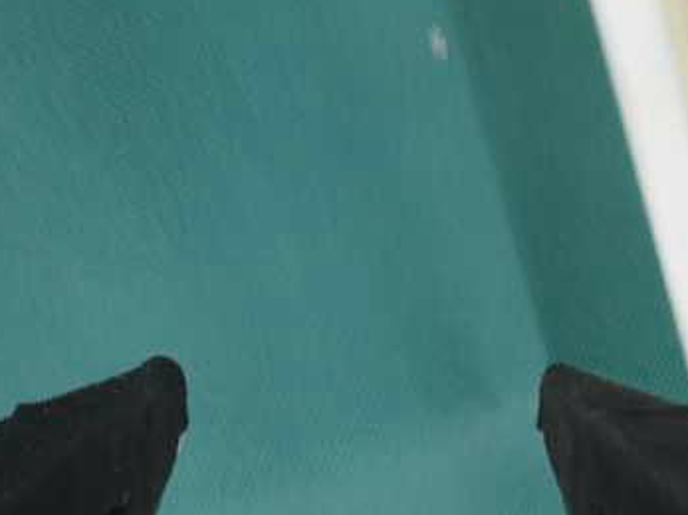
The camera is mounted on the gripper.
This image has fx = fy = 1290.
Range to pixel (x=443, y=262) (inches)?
9.2 in
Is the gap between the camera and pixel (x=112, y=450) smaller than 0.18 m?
Yes
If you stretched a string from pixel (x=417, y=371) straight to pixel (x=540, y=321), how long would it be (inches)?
1.0 in
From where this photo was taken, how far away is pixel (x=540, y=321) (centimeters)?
23.8 cm
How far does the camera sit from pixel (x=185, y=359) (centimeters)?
23.1 cm
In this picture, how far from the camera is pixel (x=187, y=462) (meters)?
0.233 m
